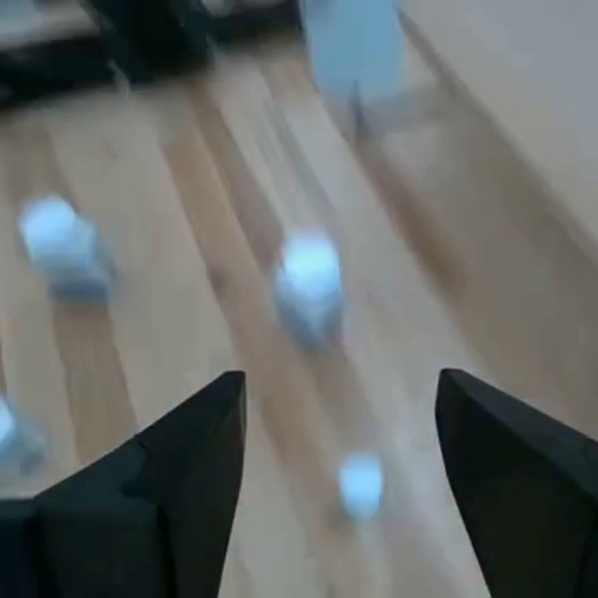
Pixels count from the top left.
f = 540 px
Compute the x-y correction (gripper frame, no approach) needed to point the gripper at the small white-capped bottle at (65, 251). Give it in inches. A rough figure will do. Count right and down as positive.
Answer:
[-7, 2]
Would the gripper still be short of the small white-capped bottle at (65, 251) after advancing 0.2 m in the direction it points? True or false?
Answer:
true
